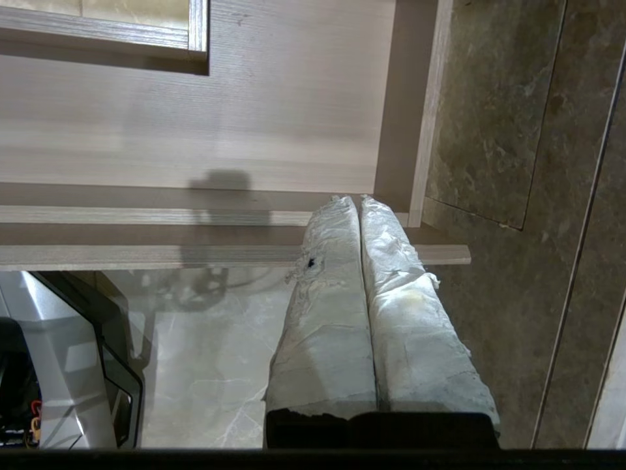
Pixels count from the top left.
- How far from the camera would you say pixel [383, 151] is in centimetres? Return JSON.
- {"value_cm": 60.2}
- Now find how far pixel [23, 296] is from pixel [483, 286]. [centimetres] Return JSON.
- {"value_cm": 61.2}
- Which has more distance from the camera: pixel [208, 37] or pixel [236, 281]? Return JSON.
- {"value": "pixel [236, 281]"}
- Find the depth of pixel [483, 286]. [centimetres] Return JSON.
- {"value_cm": 56.7}
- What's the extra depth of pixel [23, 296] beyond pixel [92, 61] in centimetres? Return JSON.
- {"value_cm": 7.8}
